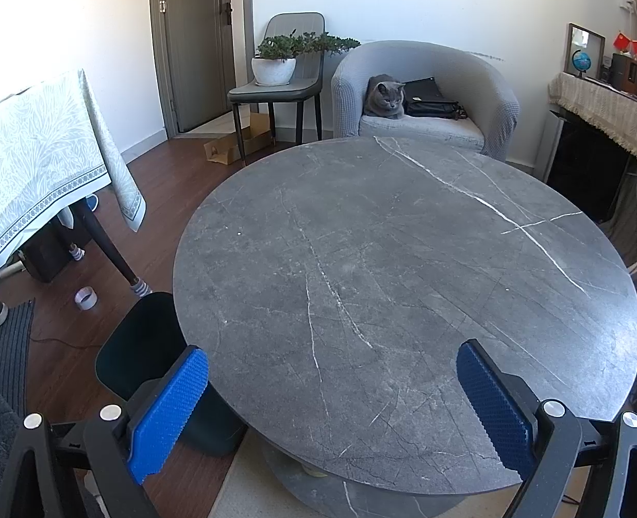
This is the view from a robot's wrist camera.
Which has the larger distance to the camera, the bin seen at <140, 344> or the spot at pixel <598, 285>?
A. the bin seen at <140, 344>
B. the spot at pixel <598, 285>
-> A
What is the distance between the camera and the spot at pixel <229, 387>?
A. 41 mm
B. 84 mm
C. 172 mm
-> C
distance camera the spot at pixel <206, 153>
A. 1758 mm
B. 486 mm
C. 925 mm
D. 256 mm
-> A
